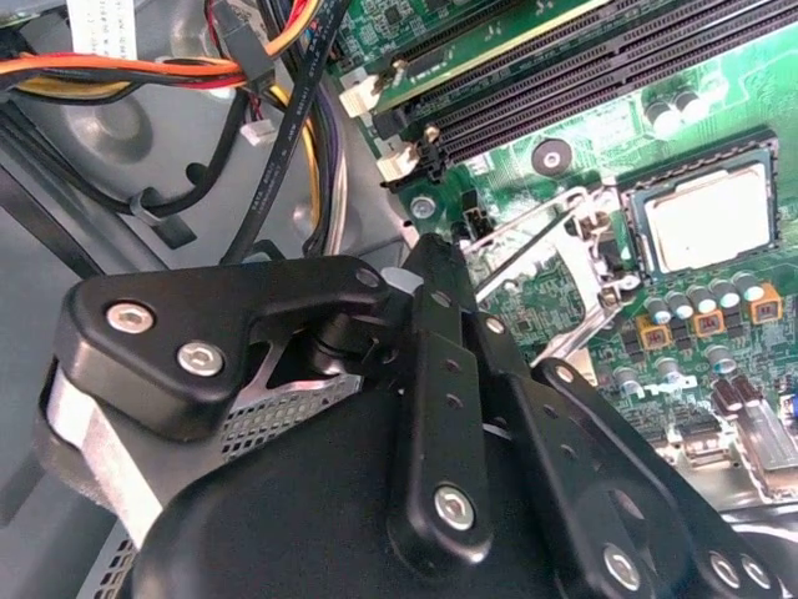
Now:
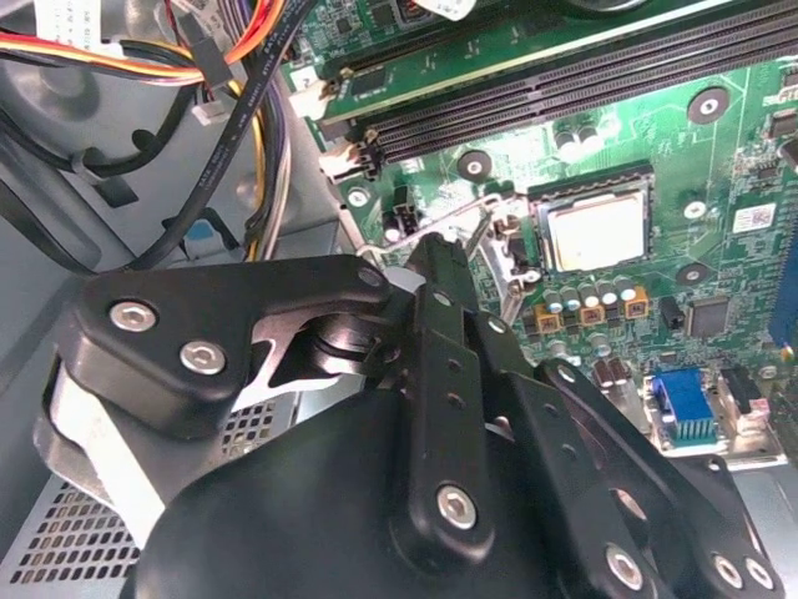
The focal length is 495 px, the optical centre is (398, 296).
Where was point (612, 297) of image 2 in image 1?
[734, 298]
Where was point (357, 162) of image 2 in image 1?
[418, 164]
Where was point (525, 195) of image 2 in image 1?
[614, 185]
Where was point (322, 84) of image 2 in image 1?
[373, 78]
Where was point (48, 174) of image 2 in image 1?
[108, 218]
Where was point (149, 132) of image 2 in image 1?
[201, 165]
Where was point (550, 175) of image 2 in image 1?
[643, 158]
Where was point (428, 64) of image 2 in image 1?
[492, 31]
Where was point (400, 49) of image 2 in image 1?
[458, 28]
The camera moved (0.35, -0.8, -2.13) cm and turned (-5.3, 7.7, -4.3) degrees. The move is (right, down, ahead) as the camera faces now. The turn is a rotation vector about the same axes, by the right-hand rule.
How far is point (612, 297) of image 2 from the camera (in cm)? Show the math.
Same point in image 1: (734, 298)
Lens distortion: small
Corrected for the turn = (734, 298) rotated by (5.3, -7.7, 4.3) degrees = (646, 275)
Parallax in x = 646 - 612 = 34 px
Pixels from centre = 646 - 398 = 248 px
Depth = (focal length · move right - pixels from centre · move ahead) / parallax = (495 · 0.35 - 248 · (-2.13)) / 34 = (173.25 - (-528.24)) / 34 = 701.49 / 34 = 20.6 cm
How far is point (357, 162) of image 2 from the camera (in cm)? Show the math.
Same point in image 1: (418, 164)
Lens distortion: small
Corrected for the turn = (418, 164) rotated by (5.3, -7.7, 4.3) degrees = (363, 113)
Parallax in y = 113 - 162 = -49 px
Pixels from centre = 113 - 296 = -183 px
Depth = (focal length · move down - pixels from centre · move ahead) / parallax = (495 · (-0.8) - (-183) · (-2.13)) / (-49) = (-396 - 389.79) / (-49) = -785.79 / (-49) = 16.0 cm
